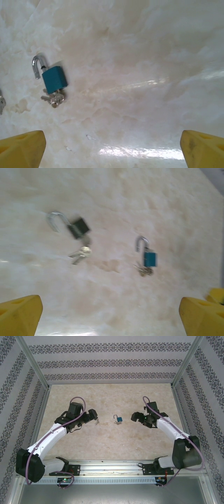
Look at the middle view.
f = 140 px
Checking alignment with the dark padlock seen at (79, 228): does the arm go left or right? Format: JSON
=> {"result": "left"}
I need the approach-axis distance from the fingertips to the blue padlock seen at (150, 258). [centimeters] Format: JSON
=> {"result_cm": 22.4}
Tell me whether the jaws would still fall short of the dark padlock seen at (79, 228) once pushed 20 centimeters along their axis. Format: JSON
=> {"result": false}
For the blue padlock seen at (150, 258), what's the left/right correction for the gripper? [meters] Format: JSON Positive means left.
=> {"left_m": -0.095}
